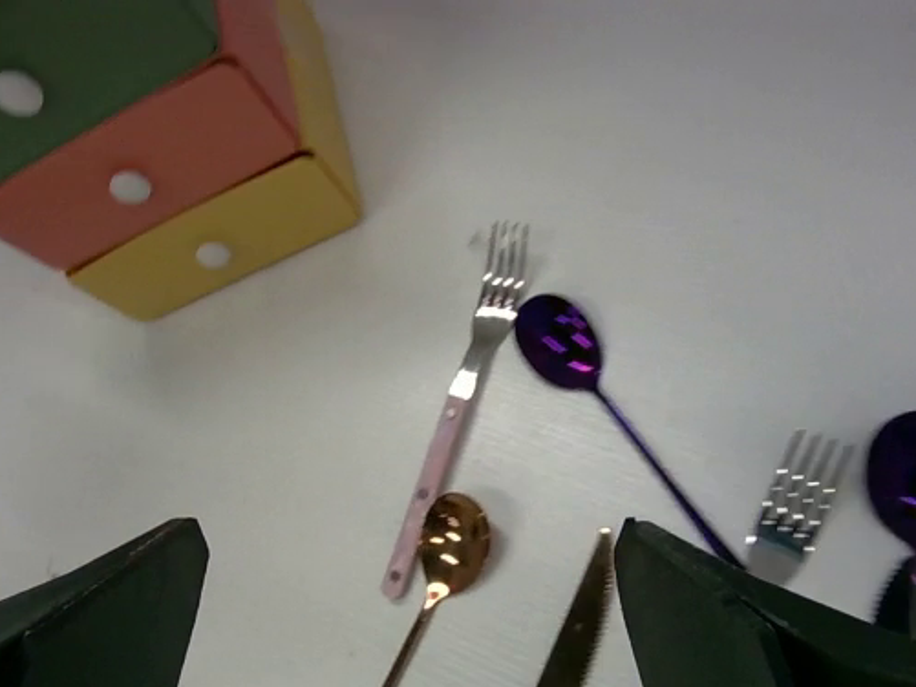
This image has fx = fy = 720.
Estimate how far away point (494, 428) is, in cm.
38.9
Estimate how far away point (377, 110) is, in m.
0.494
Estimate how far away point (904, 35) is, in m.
0.366
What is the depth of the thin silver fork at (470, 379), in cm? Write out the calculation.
Actual span ≈ 22.3 cm
Edges: (403, 596), (519, 223)
Span in pixels = √((519 − 403)² + (596 − 223)²) = 391 px
Distance from the camera = focal length × actual span ÷ span in pixels = 720 × 22.3 ÷ 391 = 41.1 cm
